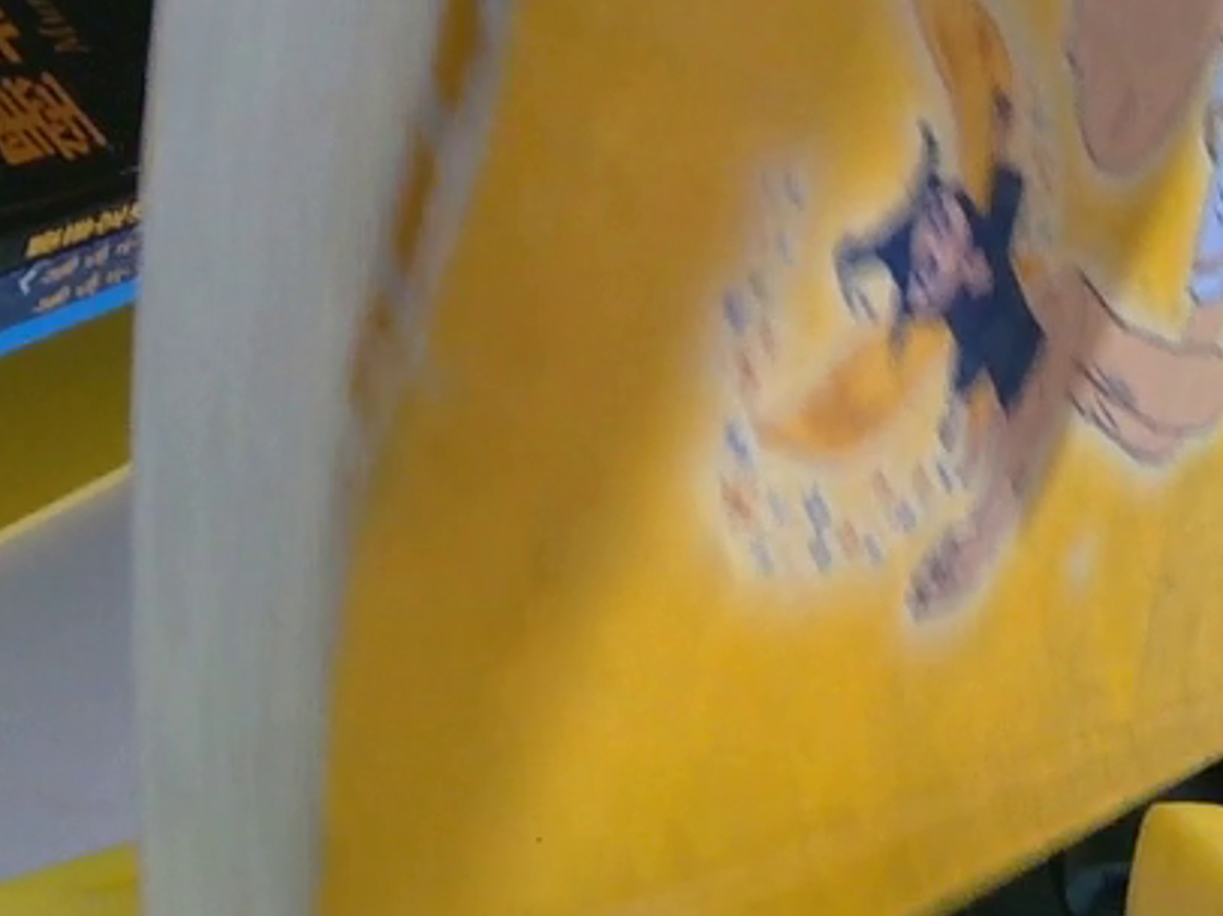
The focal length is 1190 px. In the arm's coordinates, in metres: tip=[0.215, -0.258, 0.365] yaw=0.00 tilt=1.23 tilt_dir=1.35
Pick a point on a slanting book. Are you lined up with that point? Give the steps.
Slanting book: pixel (730, 549)
Spot straight below the gripper: (720, 867)
Error right in the picture ≈ -0.015 m
Error up in the picture ≈ 0.008 m
Picture right, in the arm's axes = (cos(yaw), sin(yaw)) = (cos(0.00), sin(0.00)) = (1.000, 0.000)
Picture up, in the arm's axes = (-sin(yaw), cos(yaw)) = (0.000, 1.000)
Move = error right × picture right + error up × picture up = -0.015 × (1.000, 0.000) + 0.008 × (0.000, 1.000) = (-0.015, 0.008) m
New position = tip + move = (0.215, -0.258) + (-0.015, 0.008) = (0.200, -0.250) m
Length of the move = √((-0.015)² + 0.008²) = 0.017 m
Lined up (within 0.02 m)? 0.017 < 0.02, so yes
